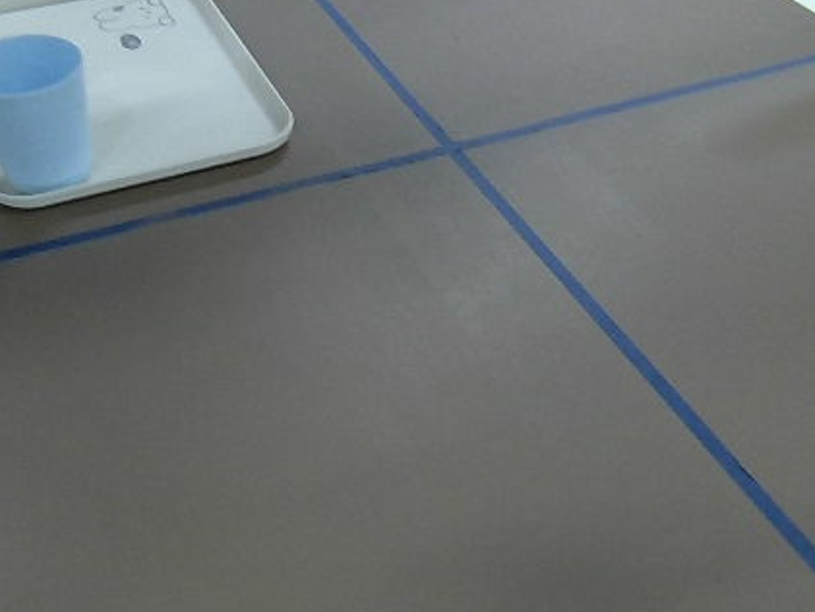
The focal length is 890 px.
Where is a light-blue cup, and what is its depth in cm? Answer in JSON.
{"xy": [22, 82], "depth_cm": 59.8}
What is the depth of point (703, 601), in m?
0.398
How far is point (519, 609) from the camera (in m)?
0.395
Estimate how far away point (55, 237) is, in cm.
57.5
